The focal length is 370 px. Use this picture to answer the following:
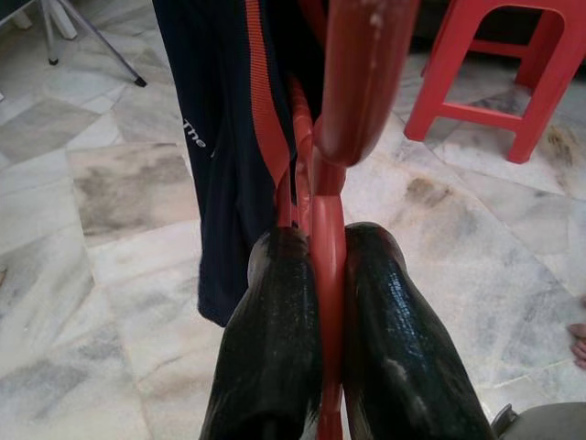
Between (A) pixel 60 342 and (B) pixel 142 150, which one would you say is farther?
(B) pixel 142 150

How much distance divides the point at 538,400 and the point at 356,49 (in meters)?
0.91

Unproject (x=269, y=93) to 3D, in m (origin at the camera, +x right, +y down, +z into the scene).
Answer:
(-0.010, -0.044, 0.129)

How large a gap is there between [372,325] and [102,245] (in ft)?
3.41

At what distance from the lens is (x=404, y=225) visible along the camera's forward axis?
96.8 cm

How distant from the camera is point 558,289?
860 millimetres

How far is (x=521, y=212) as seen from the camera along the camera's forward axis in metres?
0.97

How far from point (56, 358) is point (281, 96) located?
932 millimetres

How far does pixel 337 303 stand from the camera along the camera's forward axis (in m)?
0.07

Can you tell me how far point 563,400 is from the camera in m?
0.74

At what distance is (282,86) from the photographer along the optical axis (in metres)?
0.13

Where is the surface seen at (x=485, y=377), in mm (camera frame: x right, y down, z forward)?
(387, 327, 766)

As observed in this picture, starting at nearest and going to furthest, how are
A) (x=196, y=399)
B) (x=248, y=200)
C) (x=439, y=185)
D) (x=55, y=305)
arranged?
1. (x=248, y=200)
2. (x=196, y=399)
3. (x=55, y=305)
4. (x=439, y=185)

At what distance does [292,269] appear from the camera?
68 millimetres

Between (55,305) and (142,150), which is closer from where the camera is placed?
(55,305)

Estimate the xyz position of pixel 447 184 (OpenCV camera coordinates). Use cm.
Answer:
(41.4, -9.6, 103.2)

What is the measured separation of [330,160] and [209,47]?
0.13 m

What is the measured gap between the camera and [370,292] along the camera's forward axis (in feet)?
0.21

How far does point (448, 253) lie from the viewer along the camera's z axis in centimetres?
92.3

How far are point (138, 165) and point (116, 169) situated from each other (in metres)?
0.07

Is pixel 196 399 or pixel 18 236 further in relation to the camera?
pixel 18 236

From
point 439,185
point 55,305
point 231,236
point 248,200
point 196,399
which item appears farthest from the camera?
point 439,185

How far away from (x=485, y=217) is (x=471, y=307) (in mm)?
259
